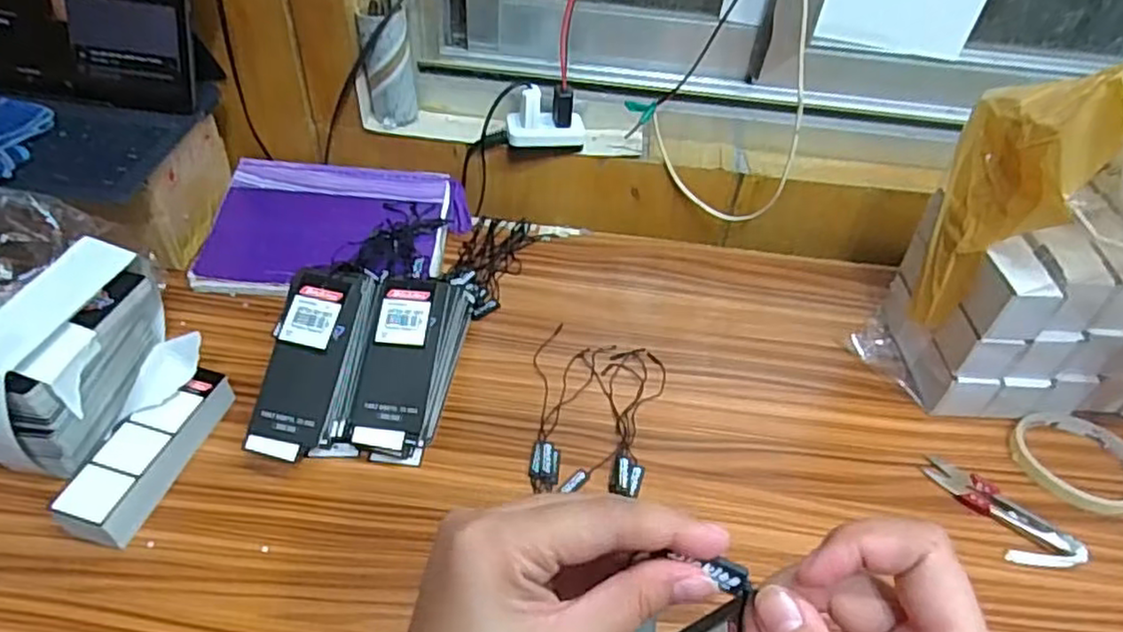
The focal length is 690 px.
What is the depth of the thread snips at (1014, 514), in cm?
47.7
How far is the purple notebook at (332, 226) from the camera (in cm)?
63.3
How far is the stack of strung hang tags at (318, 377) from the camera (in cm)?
47.9
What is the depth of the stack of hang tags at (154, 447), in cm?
45.2
